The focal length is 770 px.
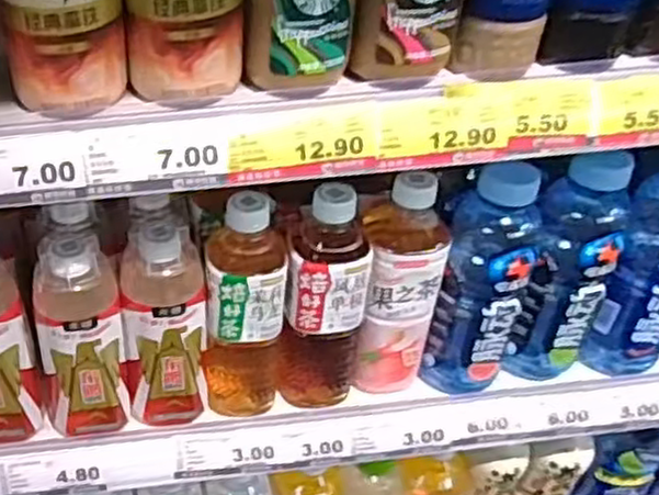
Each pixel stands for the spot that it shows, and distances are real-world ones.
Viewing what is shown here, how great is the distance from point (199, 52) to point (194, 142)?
0.051 meters

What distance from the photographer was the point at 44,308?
20.89 inches

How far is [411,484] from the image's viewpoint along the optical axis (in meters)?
0.812

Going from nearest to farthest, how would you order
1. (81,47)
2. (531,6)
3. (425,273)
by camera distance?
(81,47) < (531,6) < (425,273)

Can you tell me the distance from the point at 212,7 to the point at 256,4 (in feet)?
0.105

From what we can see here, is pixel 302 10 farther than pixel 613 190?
No

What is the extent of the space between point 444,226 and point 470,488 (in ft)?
1.094

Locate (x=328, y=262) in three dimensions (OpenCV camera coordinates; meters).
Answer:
(-0.004, 0.012, 0.582)

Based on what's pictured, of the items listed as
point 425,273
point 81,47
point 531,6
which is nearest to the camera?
point 81,47

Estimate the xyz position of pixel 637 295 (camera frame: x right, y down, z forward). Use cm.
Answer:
(23.7, 4.0, 68.5)

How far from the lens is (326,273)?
0.577 meters

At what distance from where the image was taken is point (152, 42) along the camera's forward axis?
0.427 metres

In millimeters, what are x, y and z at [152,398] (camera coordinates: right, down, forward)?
(-142, 122, 605)

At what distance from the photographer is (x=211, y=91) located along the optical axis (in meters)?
0.449

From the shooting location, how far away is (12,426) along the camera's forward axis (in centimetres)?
58.1

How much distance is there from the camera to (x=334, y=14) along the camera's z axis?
0.443m

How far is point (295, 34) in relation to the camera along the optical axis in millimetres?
439

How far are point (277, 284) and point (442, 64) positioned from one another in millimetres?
190

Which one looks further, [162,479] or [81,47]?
[162,479]

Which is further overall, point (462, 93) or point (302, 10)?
point (462, 93)

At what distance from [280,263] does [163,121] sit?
16.9 centimetres

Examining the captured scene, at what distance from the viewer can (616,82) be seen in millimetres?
516

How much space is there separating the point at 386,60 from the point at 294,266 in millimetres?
175
